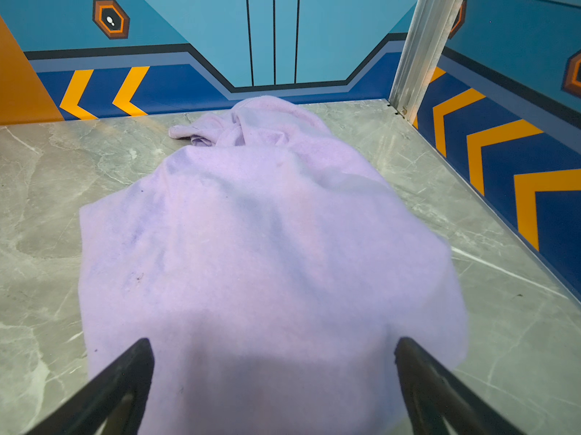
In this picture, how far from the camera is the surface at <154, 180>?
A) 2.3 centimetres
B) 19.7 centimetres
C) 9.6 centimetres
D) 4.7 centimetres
B

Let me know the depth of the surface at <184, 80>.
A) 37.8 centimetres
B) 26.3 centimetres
A

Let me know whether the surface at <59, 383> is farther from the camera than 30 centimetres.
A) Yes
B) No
B

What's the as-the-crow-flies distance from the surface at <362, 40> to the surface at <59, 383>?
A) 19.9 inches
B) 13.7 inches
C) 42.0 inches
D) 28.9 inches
A

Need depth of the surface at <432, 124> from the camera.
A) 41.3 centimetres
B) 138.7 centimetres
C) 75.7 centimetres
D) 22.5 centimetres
A

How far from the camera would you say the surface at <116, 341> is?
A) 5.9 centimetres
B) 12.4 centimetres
B

